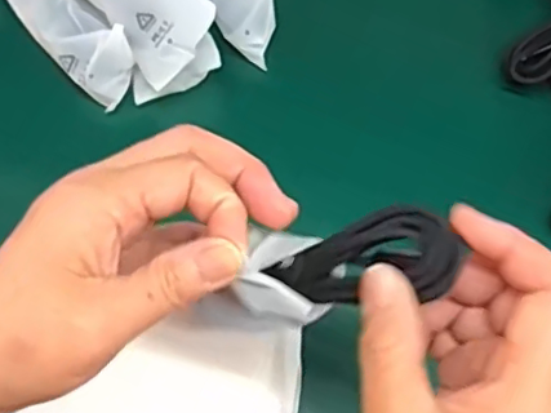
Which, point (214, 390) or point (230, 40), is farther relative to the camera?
point (230, 40)

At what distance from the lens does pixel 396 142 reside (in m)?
0.512

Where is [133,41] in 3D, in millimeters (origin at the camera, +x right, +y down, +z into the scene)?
(-87, -102, 452)

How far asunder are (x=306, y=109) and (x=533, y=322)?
30.4cm

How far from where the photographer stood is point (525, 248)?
0.801 feet

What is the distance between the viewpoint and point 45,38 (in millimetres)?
469

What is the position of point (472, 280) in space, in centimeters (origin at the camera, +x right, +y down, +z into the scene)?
(7.2, 2.7, 26.4)

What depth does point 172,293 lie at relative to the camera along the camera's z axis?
24.7 cm

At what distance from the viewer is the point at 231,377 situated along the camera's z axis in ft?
1.295

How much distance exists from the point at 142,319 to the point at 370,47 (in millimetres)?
332

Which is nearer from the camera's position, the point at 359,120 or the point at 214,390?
the point at 214,390

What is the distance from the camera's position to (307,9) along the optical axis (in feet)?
1.674

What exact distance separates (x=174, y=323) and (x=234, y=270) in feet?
0.521

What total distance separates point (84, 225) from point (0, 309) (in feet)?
0.120

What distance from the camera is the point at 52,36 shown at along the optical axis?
1.532 ft

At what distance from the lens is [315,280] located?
27.1 cm

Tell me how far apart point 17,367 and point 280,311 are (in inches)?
3.70

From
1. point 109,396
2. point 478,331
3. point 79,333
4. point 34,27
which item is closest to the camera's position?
point 79,333

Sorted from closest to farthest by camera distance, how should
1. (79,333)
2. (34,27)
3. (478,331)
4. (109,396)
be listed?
1. (79,333)
2. (478,331)
3. (109,396)
4. (34,27)

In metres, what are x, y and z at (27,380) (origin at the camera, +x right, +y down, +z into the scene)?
(-0.079, 0.055, 0.232)

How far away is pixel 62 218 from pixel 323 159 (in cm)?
29.5

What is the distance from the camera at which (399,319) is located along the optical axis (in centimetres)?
24.5
